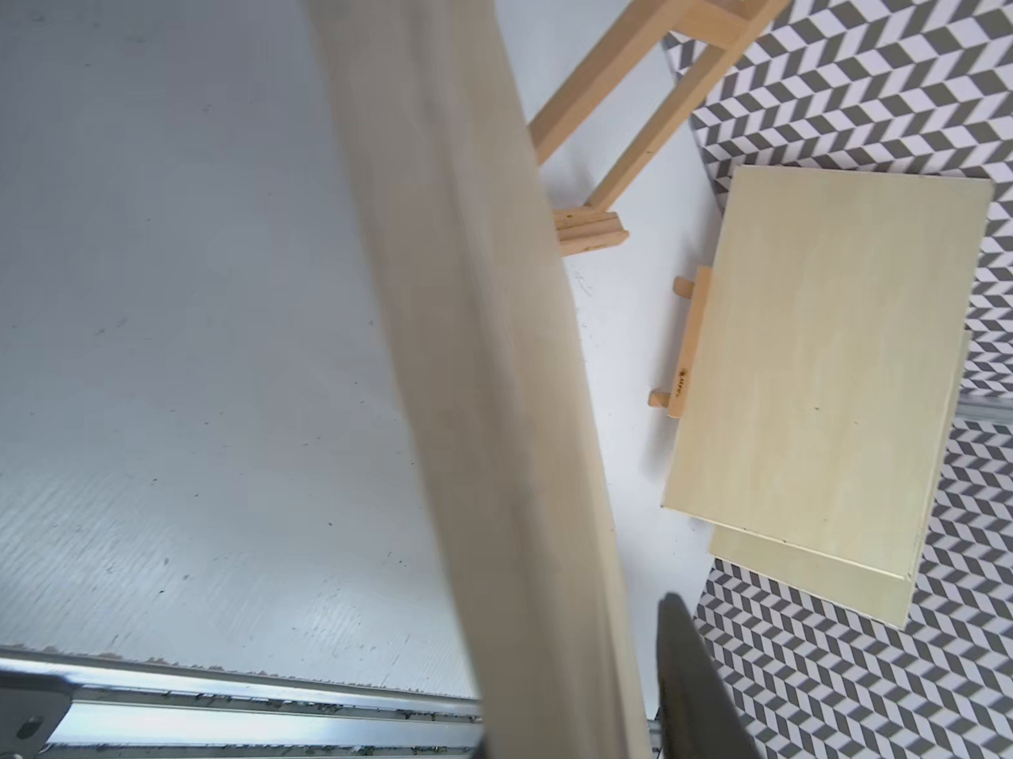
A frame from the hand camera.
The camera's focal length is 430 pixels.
how long is the thing, the wooden board seen at (808, 449)
Tell me briefly.
The maximum extent of the wooden board seen at (808, 449) is roughly 454mm.
